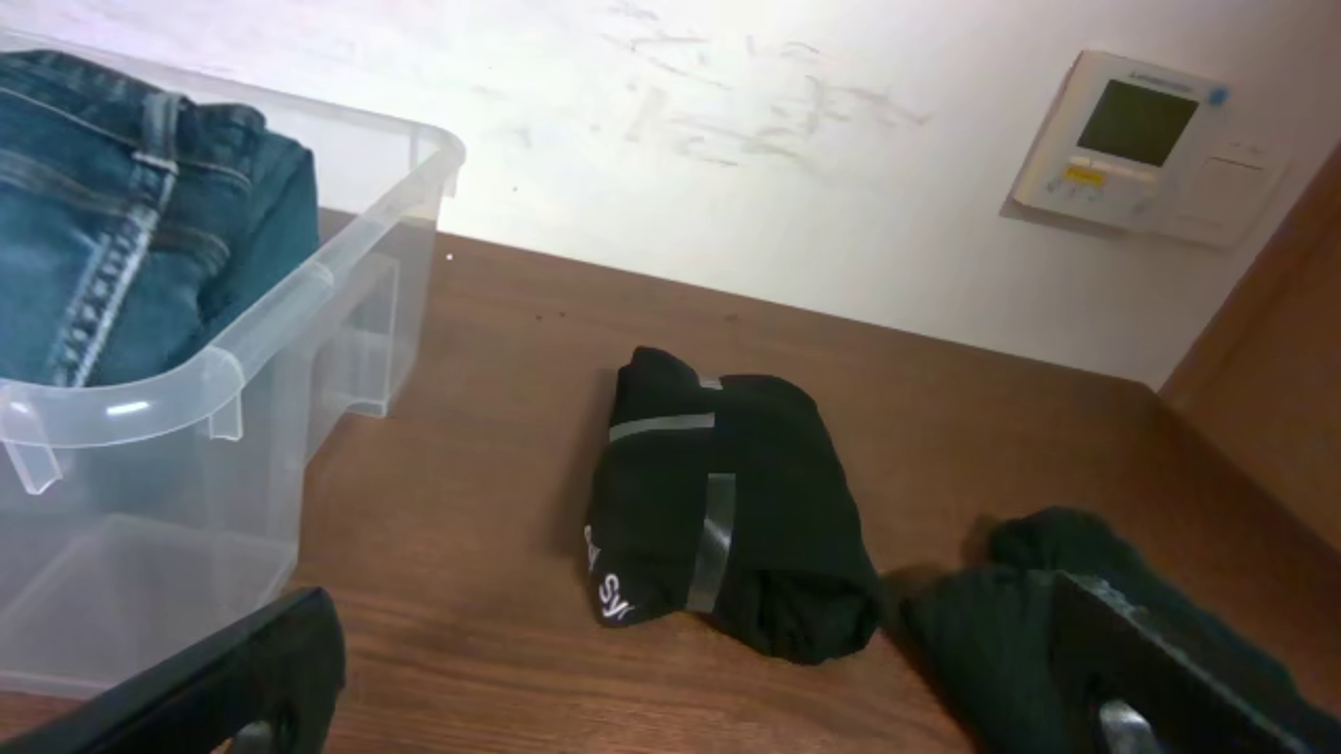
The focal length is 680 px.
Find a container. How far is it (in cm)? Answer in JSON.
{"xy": [151, 463], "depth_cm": 17.8}
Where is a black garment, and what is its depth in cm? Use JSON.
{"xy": [799, 597], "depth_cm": 28.6}
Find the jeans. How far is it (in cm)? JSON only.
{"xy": [156, 191], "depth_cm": 25.7}
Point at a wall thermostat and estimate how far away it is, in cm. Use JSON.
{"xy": [1134, 166], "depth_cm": 56.4}
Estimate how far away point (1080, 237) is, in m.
0.606
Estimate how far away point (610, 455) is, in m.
0.330
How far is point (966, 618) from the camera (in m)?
0.300
